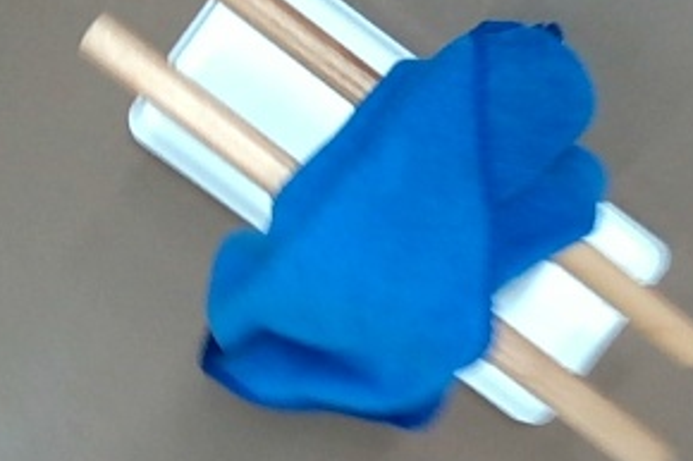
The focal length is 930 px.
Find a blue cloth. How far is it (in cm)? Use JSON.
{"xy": [352, 311], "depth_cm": 29.8}
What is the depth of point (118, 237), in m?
0.439
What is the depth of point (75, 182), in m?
0.437
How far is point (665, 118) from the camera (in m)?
0.430
